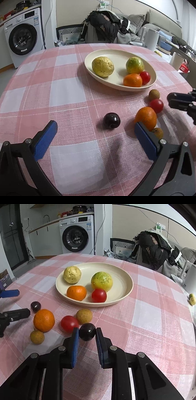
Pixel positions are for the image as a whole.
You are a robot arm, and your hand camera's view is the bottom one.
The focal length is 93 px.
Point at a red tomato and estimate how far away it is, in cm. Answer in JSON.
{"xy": [69, 323], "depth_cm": 14.6}
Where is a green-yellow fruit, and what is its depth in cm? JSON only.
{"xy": [101, 281], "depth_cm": 18.5}
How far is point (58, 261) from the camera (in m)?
0.41
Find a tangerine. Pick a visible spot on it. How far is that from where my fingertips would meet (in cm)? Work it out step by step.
Where the fingertips would meet: at (86, 333), depth ≈ 12.9 cm
Tangerine: at (76, 293), depth ≈ 18.4 cm
Forward = object depth − fingertip depth = 18.4 − 12.9 = 5.5 cm
Right of the fingertips ≈ -2.0 cm
Down from the fingertips ≈ -6.7 cm
Total distance = √(forward² + right² + down²) = √(5.5² + (-2.0)² + (-6.7)²) = 8.9 cm
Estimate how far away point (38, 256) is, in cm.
203.9
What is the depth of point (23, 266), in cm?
194.1
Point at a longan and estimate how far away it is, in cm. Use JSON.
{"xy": [84, 316], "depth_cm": 15.6}
